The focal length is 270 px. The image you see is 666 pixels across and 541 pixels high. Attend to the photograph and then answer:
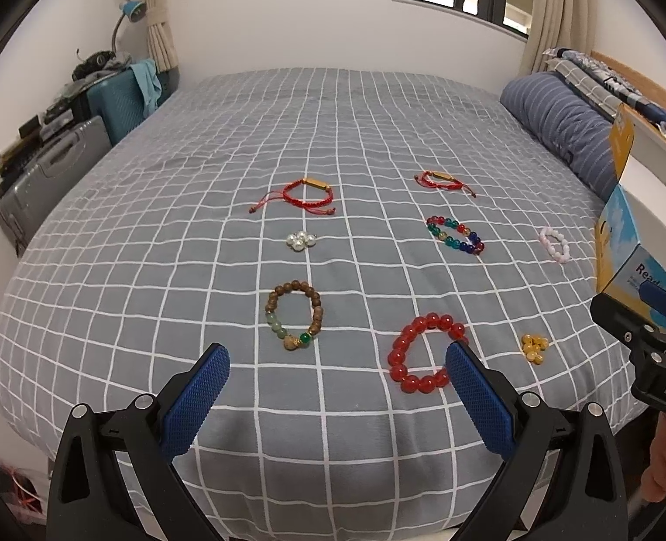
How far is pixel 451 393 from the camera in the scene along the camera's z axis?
182 millimetres

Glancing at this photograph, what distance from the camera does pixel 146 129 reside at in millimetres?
634

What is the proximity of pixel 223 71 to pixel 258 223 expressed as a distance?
1093mm

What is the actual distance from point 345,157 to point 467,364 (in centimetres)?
41.7

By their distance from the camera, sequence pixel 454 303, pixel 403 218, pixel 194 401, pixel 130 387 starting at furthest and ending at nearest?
pixel 403 218 > pixel 454 303 > pixel 130 387 > pixel 194 401

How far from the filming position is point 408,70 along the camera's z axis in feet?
2.988

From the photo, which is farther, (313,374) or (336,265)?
(336,265)

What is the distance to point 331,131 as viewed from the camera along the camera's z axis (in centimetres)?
53.6

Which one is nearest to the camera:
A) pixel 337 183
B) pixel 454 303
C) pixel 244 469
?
pixel 244 469

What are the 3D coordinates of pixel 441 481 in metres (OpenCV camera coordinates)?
(0.077, 0.151, 0.136)

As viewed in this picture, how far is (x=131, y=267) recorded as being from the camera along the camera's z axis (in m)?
0.250

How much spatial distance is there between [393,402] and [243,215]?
266 millimetres

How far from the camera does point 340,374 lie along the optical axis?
19.2 cm

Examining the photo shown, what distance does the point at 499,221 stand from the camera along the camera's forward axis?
32.6cm

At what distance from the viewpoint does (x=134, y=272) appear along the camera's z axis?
24.5 centimetres

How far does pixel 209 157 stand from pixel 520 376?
0.578 m

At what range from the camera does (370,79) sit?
85.3 centimetres

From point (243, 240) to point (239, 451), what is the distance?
0.214 meters

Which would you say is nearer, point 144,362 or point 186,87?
point 144,362

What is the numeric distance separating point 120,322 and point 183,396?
21.1 cm

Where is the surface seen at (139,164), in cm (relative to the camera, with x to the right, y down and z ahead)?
(-43.6, -24.0, 45.4)

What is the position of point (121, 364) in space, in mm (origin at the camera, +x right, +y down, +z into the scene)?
(-192, 84, 175)

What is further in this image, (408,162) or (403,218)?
(408,162)
